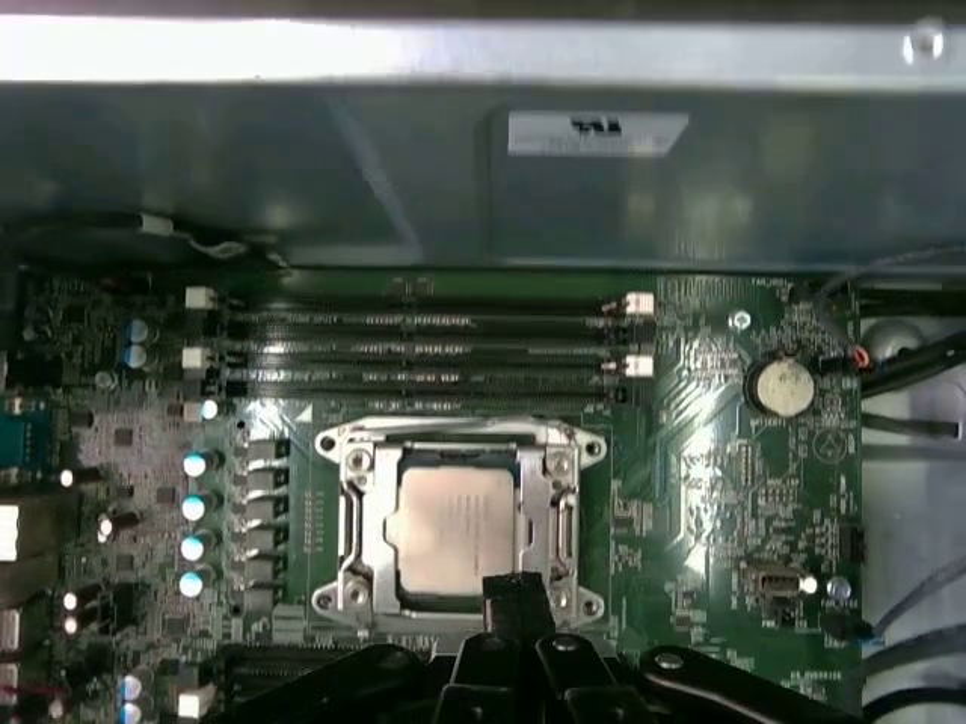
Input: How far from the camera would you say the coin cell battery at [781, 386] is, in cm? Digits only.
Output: 20.7
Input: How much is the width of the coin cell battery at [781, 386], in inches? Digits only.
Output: 0.9
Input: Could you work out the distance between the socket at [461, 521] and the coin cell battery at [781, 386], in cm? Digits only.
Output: 12.0
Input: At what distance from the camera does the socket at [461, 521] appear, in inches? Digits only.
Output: 8.0
